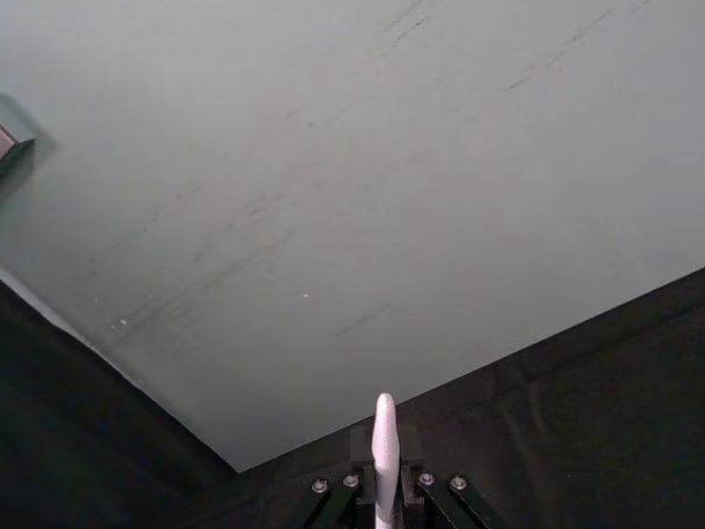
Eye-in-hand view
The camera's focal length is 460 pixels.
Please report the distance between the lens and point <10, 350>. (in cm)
Roughly 76.6 cm.
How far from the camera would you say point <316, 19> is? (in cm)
The camera is 56.3 cm from point <316, 19>.
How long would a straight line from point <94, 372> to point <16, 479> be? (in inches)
I get 7.8 in.
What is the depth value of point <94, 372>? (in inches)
32.4 in or so.
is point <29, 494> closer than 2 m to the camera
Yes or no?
Yes
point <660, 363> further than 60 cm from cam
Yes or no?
No
